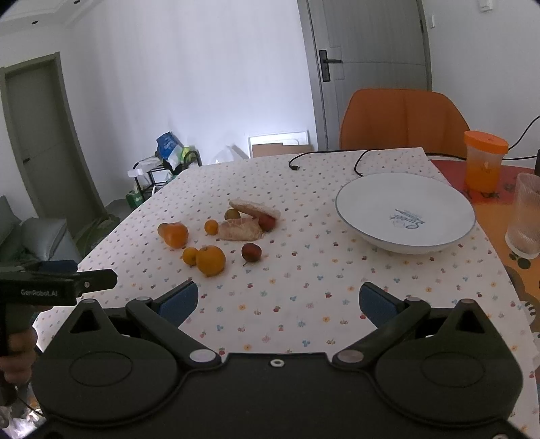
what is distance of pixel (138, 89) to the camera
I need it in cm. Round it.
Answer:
176
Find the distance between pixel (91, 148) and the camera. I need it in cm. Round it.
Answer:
215
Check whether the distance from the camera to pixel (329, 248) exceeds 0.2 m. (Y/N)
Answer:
Y
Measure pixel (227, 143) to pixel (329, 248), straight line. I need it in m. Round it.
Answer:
1.82
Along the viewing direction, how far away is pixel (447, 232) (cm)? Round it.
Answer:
29
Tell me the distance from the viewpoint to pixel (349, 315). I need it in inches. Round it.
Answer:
9
